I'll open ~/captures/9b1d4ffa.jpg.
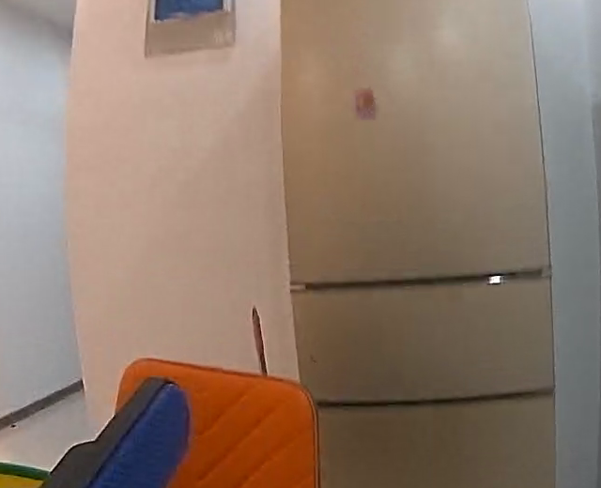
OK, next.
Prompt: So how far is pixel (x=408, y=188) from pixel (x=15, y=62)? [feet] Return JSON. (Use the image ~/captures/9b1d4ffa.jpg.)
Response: {"estimate_ft": 9.6}

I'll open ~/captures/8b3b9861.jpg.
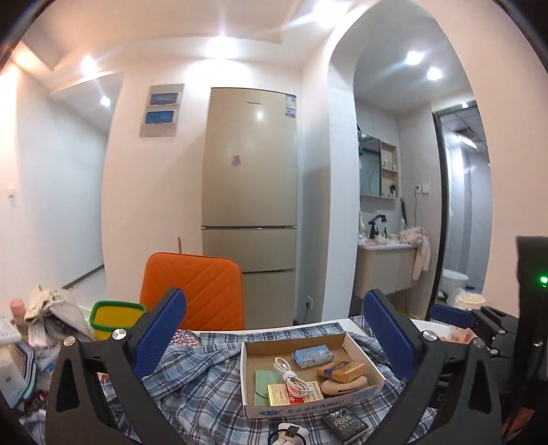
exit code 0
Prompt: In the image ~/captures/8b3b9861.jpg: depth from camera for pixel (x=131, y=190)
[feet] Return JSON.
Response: {"estimate_ft": 4.4}

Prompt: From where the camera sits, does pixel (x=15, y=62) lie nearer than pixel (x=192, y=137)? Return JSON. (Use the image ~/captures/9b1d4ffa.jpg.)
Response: {"estimate": false}

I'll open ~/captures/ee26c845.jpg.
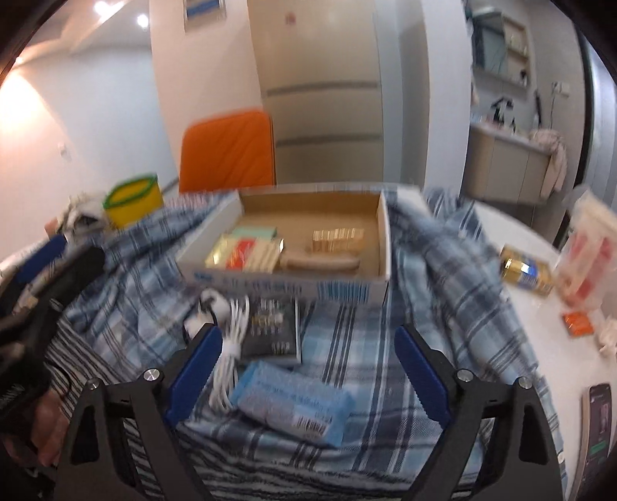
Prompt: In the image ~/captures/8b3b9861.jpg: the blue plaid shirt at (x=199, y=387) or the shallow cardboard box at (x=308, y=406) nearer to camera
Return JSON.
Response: {"estimate": "shallow cardboard box"}

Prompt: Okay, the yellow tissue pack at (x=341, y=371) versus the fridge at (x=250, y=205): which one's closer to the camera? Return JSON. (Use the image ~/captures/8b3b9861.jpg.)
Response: {"estimate": "yellow tissue pack"}

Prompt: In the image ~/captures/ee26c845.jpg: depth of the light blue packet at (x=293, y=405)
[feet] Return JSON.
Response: {"estimate_ft": 0.4}

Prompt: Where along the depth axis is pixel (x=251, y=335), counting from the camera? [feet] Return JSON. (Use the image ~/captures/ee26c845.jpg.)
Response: {"estimate_ft": 0.6}

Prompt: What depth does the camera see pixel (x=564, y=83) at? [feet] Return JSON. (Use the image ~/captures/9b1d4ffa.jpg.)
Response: {"estimate_ft": 4.8}

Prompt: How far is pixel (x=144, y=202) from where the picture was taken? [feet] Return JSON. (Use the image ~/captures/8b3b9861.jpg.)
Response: {"estimate_ft": 4.5}

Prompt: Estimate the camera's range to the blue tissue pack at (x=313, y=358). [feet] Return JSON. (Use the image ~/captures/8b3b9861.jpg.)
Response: {"estimate_ft": 1.2}

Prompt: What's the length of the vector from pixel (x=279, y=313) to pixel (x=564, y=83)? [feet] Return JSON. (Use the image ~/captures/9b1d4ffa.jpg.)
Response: {"estimate_ft": 3.5}

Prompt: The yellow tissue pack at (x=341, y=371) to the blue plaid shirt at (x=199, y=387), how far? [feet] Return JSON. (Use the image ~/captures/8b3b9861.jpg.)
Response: {"estimate_ft": 0.8}

